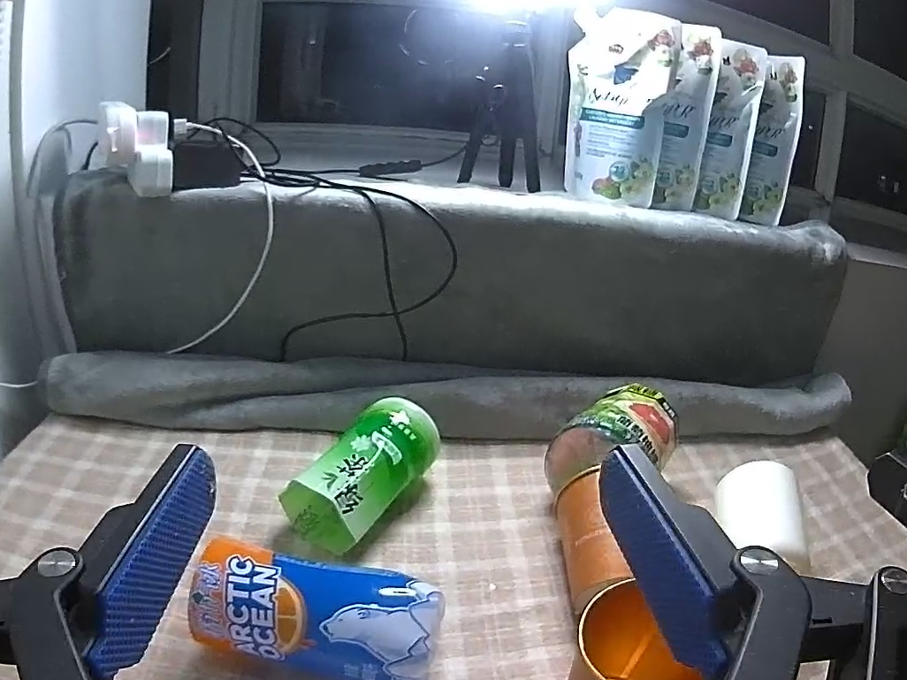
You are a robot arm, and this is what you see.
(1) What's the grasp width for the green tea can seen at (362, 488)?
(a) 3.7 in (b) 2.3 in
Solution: (b) 2.3 in
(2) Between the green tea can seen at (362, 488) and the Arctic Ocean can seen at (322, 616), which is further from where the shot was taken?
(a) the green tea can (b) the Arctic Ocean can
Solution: (a) the green tea can
